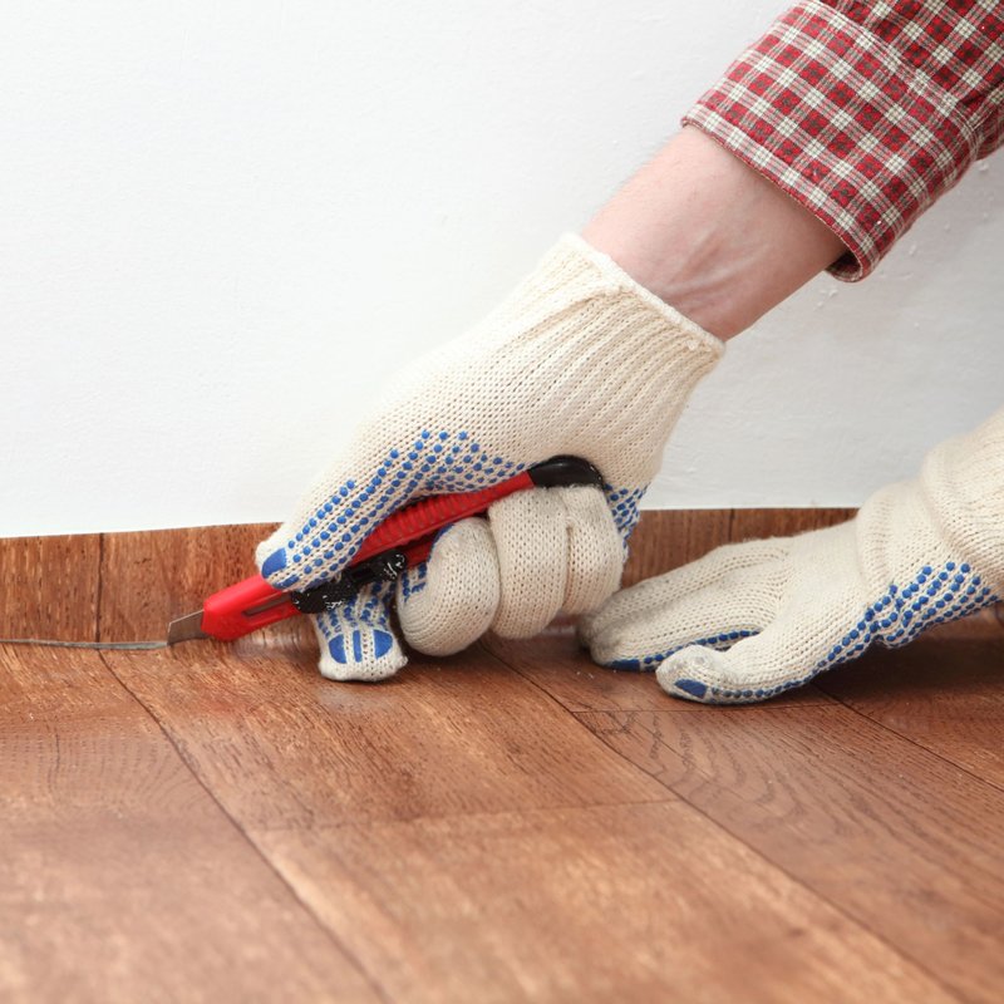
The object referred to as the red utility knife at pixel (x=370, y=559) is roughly 15.5 cm long.
